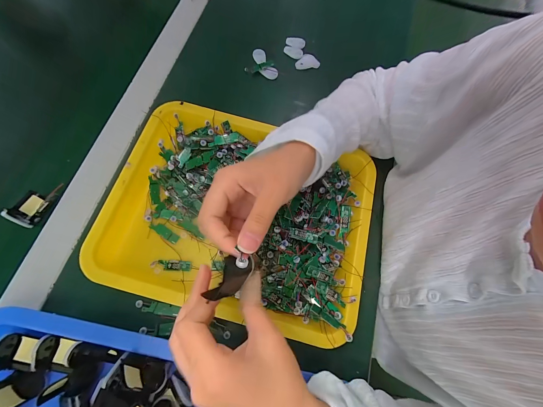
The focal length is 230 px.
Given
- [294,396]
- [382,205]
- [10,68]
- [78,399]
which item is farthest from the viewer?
[10,68]

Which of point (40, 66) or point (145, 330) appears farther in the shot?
point (40, 66)

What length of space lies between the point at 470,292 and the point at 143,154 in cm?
39.4

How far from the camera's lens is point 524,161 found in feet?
0.580

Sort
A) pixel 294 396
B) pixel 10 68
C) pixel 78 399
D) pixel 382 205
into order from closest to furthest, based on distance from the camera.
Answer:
1. pixel 294 396
2. pixel 78 399
3. pixel 382 205
4. pixel 10 68

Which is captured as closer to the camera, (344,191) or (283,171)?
(283,171)

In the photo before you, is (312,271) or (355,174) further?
(355,174)

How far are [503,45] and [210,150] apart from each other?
0.310 m

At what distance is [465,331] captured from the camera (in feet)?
0.649

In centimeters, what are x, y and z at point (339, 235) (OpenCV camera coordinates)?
(9.1, 4.3, 31.4)

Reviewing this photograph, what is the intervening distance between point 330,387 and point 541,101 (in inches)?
11.01

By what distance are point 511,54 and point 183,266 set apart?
37.3 cm

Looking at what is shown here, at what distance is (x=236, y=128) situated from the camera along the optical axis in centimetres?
34.7

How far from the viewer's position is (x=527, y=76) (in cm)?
17.0

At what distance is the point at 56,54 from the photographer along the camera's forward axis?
1355mm

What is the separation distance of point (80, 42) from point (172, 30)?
73.9 centimetres

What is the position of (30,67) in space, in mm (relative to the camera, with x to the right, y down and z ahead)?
(-1407, -794, 1367)

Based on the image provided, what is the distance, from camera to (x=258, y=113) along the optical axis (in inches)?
19.44

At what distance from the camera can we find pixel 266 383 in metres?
0.151

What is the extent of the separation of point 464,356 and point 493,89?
225mm

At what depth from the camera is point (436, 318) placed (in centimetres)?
22.4

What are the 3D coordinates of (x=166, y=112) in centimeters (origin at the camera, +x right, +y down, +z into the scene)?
(-15.4, -13.4, 34.3)

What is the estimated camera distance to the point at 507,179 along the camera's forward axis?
187 millimetres
